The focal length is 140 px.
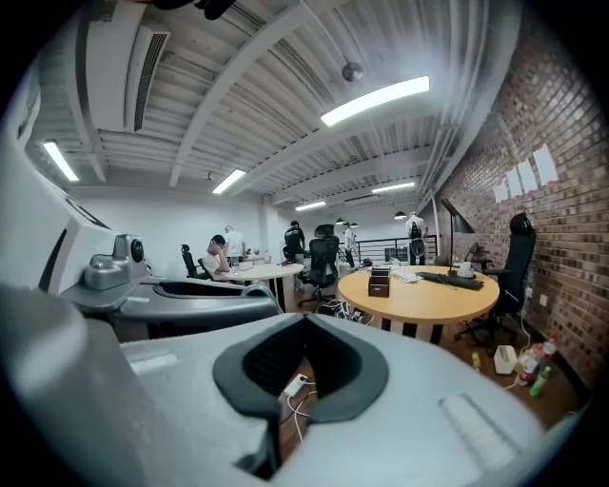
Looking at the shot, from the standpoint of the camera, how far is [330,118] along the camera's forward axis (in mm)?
1310

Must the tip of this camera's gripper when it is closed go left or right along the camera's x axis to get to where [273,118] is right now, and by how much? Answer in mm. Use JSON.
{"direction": "left", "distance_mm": 515}

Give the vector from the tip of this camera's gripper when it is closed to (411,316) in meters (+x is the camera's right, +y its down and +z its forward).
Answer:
(0.387, 0.212, 0.309)

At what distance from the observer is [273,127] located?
6.885 feet

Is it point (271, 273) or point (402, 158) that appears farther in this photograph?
point (402, 158)

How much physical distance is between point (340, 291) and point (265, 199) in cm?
489.6

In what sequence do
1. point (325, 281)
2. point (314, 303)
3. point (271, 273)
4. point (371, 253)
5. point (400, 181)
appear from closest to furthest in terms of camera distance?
point (271, 273) → point (325, 281) → point (314, 303) → point (400, 181) → point (371, 253)

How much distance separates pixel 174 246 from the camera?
110.69 inches

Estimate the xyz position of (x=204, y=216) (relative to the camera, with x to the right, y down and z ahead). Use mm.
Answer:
(-2794, -724, 3440)

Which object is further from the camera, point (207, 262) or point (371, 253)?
point (371, 253)

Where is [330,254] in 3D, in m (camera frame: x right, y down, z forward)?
(0.362, 0.172, 2.064)

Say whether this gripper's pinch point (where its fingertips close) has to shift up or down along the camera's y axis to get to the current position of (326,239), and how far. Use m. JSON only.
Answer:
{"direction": "up", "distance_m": 0.101}

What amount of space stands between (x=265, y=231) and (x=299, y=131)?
11.372 ft

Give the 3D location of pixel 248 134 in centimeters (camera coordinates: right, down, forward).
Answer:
(-102.8, -195.6, 213.7)

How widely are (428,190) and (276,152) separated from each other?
513.6 centimetres

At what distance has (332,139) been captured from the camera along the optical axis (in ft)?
6.795

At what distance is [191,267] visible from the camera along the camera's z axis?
269.0 cm

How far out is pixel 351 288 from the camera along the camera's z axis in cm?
82.1

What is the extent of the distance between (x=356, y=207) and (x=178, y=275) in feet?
20.845

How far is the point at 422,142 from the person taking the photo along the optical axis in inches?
90.26

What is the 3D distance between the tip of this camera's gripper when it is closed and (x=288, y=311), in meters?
2.359

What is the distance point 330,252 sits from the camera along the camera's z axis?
6.751ft

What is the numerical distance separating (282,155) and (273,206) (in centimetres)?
263.0

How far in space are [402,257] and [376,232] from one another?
4.418 ft

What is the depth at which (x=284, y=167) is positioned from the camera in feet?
11.374

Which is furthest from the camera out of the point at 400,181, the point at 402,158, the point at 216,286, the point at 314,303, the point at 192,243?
the point at 400,181

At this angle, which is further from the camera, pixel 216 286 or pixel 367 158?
pixel 367 158
